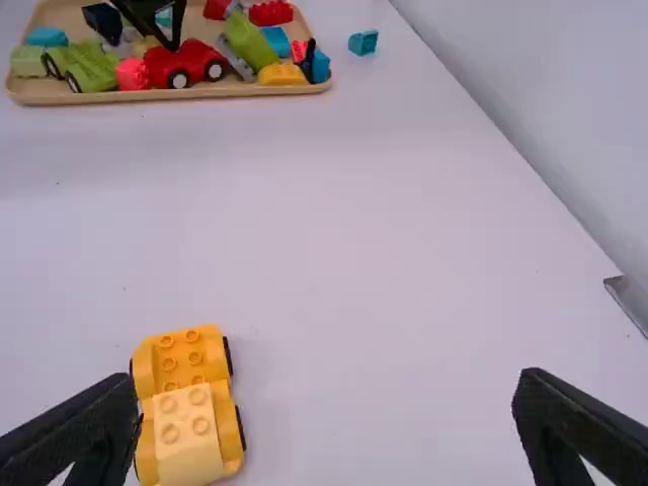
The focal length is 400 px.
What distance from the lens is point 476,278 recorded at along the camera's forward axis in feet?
1.148

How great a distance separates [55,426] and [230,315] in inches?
9.30

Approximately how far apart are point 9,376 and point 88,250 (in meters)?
0.106

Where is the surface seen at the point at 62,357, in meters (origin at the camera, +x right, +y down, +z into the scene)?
(-0.179, 0.075, 0.268)

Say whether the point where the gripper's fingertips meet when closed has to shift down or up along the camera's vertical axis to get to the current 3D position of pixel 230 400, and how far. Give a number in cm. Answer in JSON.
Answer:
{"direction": "down", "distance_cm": 5.8}

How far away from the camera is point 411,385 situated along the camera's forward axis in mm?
282

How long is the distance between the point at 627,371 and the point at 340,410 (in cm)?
23.2

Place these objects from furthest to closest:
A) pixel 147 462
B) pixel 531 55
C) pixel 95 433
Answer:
pixel 531 55
pixel 147 462
pixel 95 433

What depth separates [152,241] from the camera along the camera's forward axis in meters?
0.337

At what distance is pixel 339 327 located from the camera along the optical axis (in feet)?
1.002

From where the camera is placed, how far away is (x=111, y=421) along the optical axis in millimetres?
84

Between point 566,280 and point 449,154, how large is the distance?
0.616 feet

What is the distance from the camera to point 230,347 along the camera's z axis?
286mm

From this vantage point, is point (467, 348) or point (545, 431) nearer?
point (545, 431)

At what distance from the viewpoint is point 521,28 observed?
0.487 m

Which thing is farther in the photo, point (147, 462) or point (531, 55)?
point (531, 55)

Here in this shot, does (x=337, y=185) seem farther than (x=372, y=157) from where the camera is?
No

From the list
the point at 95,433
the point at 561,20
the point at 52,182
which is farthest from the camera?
the point at 561,20

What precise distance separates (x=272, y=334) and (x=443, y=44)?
57.6cm

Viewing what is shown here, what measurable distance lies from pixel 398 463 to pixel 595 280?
258 mm

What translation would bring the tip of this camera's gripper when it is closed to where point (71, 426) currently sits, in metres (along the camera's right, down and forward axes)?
(-0.047, -0.002, -0.023)

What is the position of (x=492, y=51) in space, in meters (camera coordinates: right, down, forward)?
(0.229, -0.270, 0.540)

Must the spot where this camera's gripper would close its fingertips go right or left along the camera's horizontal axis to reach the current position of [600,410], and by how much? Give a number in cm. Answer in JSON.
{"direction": "right", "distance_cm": 4.8}

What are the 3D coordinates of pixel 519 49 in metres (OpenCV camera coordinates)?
(0.244, -0.250, 0.494)

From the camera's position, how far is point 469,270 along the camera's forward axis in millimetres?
355

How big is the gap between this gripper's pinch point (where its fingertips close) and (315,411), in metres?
0.185

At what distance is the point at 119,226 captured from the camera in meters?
0.343
